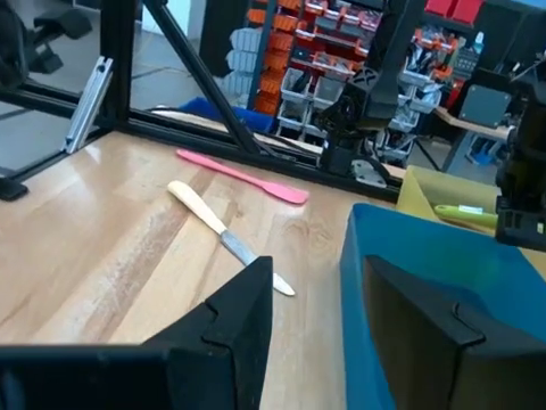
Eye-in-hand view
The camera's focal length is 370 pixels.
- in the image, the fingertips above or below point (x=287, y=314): above
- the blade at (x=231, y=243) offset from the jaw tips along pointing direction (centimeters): 25.2
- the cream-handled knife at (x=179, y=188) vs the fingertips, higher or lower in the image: higher
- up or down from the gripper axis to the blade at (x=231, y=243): down
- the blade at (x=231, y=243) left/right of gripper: left
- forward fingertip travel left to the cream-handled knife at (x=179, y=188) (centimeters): 33.0
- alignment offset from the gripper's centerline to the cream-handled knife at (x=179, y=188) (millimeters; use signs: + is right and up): [-134, -79]
